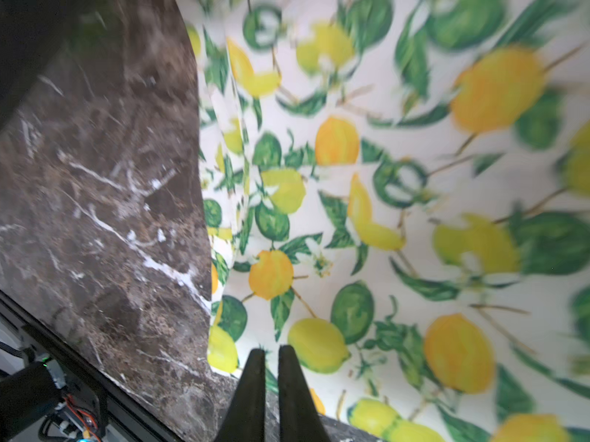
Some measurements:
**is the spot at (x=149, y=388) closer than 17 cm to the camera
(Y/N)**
N

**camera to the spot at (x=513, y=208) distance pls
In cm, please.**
9

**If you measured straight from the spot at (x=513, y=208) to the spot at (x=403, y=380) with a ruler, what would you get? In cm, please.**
7

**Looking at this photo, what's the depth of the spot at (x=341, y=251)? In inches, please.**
4

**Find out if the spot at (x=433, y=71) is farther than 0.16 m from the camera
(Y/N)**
N

